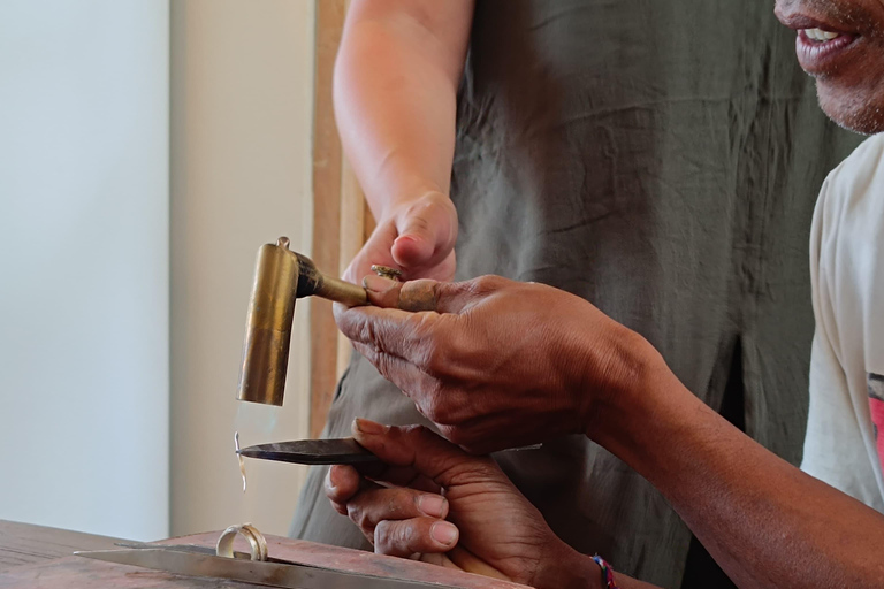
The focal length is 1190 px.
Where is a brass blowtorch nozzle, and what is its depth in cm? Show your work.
Location: (279, 316)
Endpoints: (248, 400), (304, 255)
Size in the image = √((304 − 248)² + (400 − 255)²) = 155 px
Physical size ≈ 7.0 cm
Depth = focal length × physical size ÷ size in the image = 1190 × 7.0 ÷ 155 = 53.7 cm
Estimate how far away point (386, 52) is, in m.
0.785
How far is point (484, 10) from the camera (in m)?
0.799
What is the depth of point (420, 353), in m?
0.575
